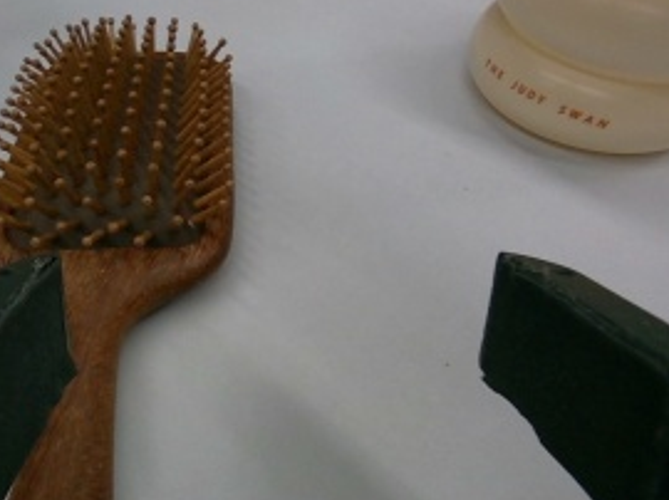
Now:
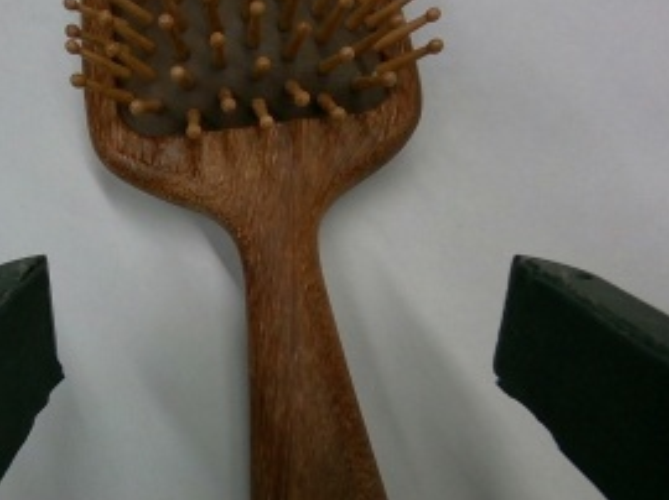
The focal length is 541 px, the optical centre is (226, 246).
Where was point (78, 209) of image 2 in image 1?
out of view
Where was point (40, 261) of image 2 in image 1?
on the gripper
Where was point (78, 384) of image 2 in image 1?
out of view
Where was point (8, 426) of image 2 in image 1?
on the gripper
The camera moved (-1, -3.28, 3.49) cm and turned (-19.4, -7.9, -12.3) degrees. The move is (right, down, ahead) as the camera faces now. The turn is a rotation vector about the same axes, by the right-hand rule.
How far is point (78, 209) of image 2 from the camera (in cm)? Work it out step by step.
In image 1: out of view, so can't triangulate
Depth by eye: about 13.8 cm
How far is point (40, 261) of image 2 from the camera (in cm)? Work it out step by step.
In image 1: it moves with the camera, so can't triangulate
Depth by eye: about 8.9 cm
